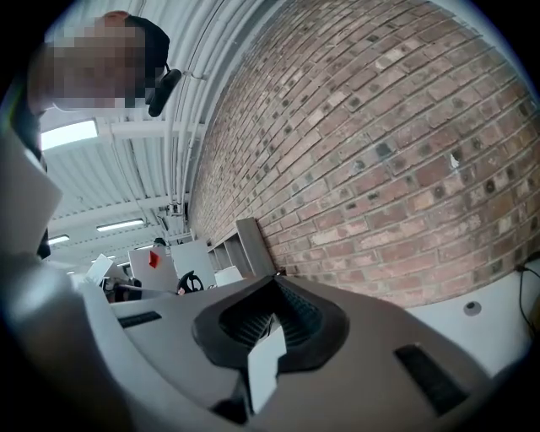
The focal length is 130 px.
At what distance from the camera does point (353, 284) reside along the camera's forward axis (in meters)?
0.403

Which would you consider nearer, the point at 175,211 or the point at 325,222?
the point at 325,222

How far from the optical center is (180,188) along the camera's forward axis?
1926 mm

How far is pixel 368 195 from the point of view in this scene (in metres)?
0.335

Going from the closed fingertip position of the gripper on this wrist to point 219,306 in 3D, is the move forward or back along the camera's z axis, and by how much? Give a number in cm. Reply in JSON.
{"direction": "back", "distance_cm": 4.8}

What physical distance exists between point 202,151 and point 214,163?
21.73 inches

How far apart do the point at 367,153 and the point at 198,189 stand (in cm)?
206.8

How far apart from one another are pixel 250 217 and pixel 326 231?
0.507m

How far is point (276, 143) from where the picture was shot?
553 millimetres

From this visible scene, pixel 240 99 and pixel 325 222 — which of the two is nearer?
pixel 325 222

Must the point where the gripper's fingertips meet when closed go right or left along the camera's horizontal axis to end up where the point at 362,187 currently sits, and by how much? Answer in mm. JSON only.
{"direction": "right", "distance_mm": 281}

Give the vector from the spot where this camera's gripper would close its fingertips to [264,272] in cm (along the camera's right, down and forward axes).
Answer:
(-4.0, 26.0, 55.8)

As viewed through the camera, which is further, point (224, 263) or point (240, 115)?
point (224, 263)

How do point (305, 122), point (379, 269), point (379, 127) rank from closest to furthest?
point (379, 127) < point (379, 269) < point (305, 122)

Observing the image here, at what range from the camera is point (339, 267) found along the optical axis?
0.441 meters

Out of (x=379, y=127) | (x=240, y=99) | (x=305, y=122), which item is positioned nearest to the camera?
(x=379, y=127)

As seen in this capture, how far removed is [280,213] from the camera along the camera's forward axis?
620 mm

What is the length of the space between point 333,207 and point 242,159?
0.632m

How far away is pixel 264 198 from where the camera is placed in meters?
0.686

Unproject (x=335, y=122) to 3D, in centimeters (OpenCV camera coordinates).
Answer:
(21.0, -31.1, 35.2)

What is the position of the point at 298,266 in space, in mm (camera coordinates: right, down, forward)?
(123, 252, 597)

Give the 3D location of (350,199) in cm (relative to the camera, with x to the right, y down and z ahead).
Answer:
(25.1, -5.0, 37.7)

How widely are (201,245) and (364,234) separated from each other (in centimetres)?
182.6

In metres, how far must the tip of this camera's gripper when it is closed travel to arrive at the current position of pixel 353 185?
0.393

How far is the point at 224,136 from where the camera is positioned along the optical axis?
927 millimetres

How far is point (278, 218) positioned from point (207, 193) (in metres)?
1.222

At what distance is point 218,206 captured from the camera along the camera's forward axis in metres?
1.225
